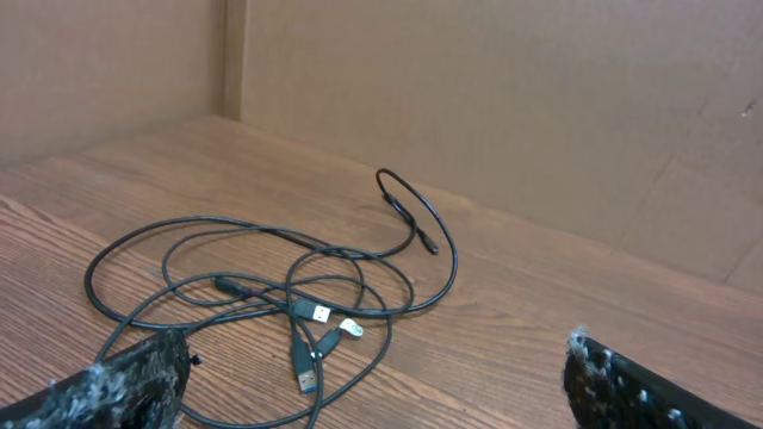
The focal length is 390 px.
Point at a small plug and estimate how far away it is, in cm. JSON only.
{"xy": [308, 310], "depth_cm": 33.1}
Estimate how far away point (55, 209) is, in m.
0.392
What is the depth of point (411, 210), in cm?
55.1
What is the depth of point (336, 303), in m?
0.357
